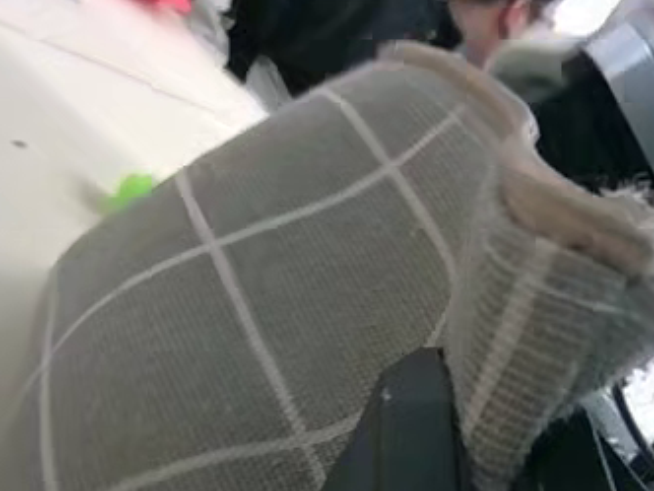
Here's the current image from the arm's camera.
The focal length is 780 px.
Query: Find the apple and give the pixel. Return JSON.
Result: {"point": null}
Query: What distance separates the plaid fabric at (249, 346) from the camera (cm)? Return JSON.
Result: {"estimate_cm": 12.4}
